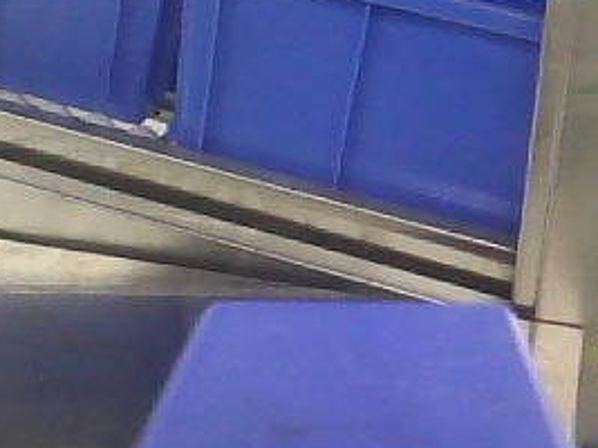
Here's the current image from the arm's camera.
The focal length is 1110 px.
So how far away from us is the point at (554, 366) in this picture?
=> 0.631 metres
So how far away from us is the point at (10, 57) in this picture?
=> 0.840 metres
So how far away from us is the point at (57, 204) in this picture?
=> 0.756 metres
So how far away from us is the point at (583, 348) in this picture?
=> 0.660 metres
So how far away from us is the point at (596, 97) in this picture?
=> 0.614 metres
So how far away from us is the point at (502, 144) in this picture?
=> 0.716 metres
